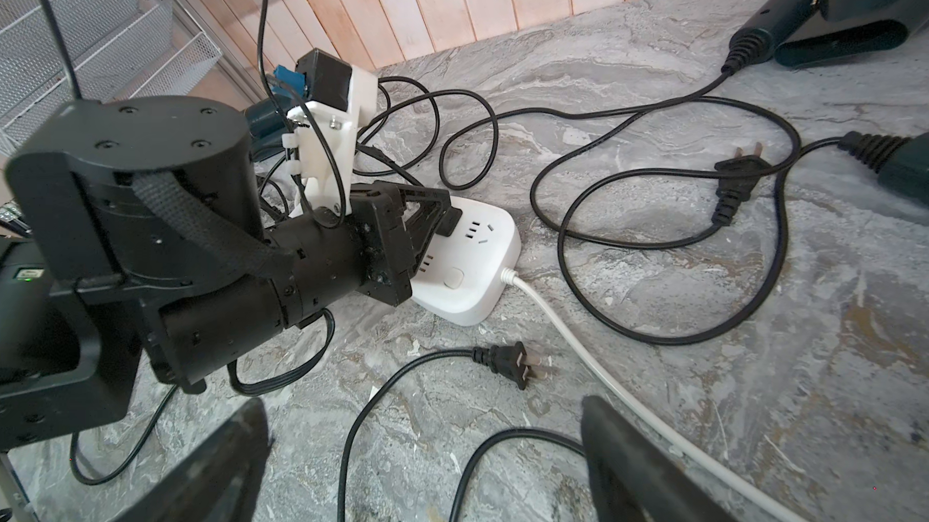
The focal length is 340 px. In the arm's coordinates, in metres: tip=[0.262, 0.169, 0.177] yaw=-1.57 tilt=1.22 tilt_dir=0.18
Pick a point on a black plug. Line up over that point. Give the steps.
Black plug: pixel (735, 190)
Spot straight below the gripper: (549, 485)
Error right in the image ≈ 0.165 m
Error up in the image ≈ 0.151 m
Image right, in the arm's axes = (cos(yaw), sin(yaw)) = (cos(-1.57), sin(-1.57)) = (0.001, -1.000)
Image up, in the arm's axes = (-sin(yaw), cos(yaw)) = (1.000, 0.001)
Move = error right × image right + error up × image up = 0.165 × (0.001, -1.000) + 0.151 × (1.000, 0.001) = (0.151, -0.165) m
New position = tip + move = (0.262, 0.169) + (0.151, -0.165) = (0.413, 0.004) m
Length of the move = √(0.151² + (-0.165)²) = 0.224 m
Lined up already (within 0.02 m)? 0.224 ≥ 0.02, so no
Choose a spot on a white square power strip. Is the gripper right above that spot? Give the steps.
White square power strip: pixel (458, 286)
Spot straight below the gripper: (549, 485)
Error right in the image ≈ -0.039 m
Error up in the image ≈ 0.119 m
Image right, in the arm's axes = (cos(yaw), sin(yaw)) = (cos(-1.57), sin(-1.57)) = (0.001, -1.000)
Image up, in the arm's axes = (-sin(yaw), cos(yaw)) = (1.000, 0.001)
Move = error right × image right + error up × image up = -0.039 × (0.001, -1.000) + 0.119 × (1.000, 0.001) = (0.119, 0.039) m
New position = tip + move = (0.262, 0.169) + (0.119, 0.039) = (0.381, 0.208) m
Length of the move = √(0.119² + 0.039²) = 0.125 m
Lined up (within 0.02 m)? 0.125 ≥ 0.02, so no
